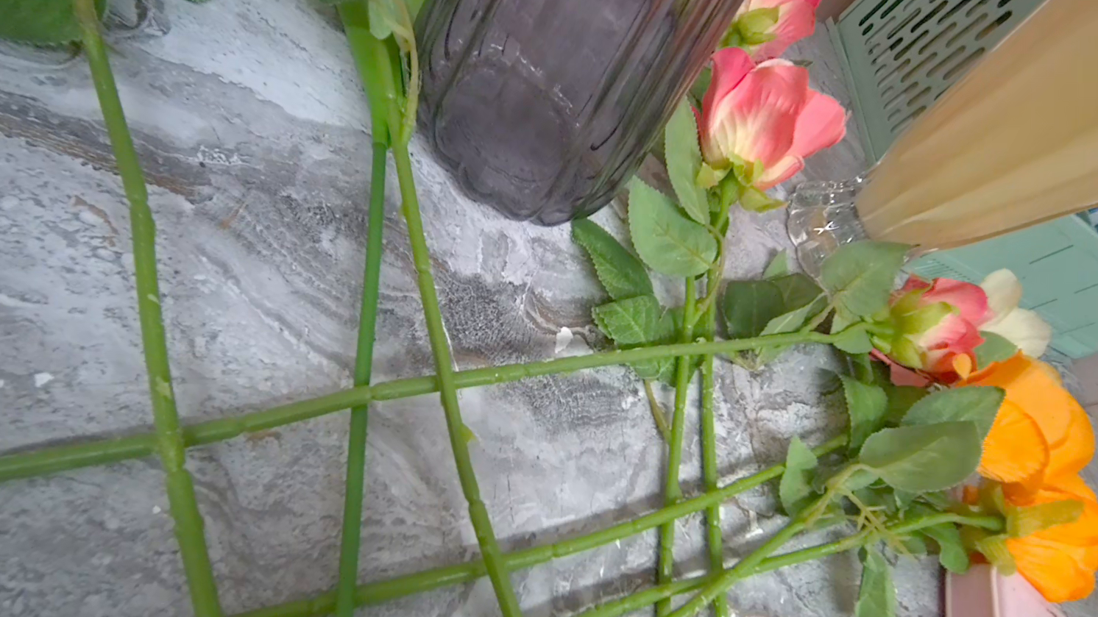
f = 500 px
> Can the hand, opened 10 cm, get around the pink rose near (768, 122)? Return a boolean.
true
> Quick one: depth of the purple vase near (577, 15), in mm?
~145 mm
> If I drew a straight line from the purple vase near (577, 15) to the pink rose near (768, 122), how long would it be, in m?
~0.129 m
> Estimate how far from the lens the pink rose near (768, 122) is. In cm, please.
~23.2 cm
